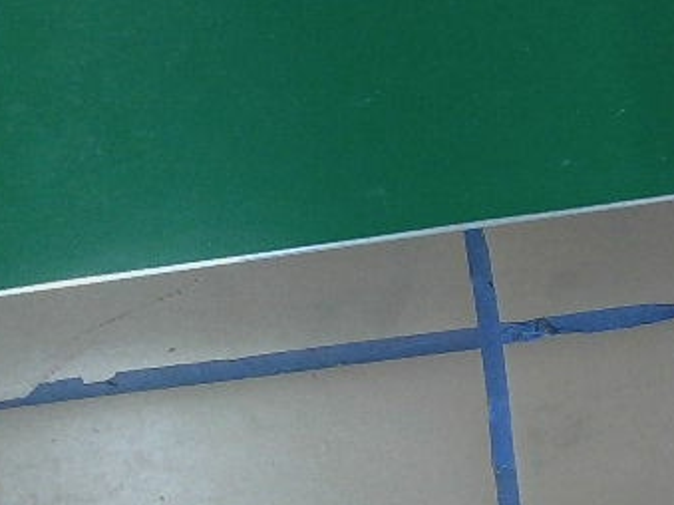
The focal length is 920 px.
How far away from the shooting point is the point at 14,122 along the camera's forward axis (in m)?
0.376

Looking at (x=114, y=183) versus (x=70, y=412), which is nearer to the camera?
(x=114, y=183)

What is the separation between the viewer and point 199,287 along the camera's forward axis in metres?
0.434

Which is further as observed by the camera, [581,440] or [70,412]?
[70,412]

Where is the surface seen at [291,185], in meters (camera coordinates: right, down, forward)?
(-0.017, -0.025, 0.359)

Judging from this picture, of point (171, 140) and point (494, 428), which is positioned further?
point (494, 428)

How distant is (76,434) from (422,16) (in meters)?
0.247

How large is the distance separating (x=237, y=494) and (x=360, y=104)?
0.631ft

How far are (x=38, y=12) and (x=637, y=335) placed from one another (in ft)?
0.929

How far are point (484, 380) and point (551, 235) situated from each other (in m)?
0.073

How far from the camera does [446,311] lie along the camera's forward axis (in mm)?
421

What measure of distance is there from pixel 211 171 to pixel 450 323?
13.0cm

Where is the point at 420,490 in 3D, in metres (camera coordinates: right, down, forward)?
(0.038, 0.110, 0.421)

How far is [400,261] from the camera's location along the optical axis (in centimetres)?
42.4

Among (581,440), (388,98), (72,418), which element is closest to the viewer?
(388,98)

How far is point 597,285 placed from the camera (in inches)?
16.24

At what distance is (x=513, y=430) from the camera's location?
416 millimetres

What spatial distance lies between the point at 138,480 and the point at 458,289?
0.174 m

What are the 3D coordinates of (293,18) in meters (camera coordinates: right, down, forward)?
(-0.016, -0.088, 0.363)

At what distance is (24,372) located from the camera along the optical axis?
0.443 m

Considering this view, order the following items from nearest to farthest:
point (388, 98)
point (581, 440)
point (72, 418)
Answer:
point (388, 98), point (581, 440), point (72, 418)

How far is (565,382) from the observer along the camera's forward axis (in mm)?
413

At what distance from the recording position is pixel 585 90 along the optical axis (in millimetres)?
347
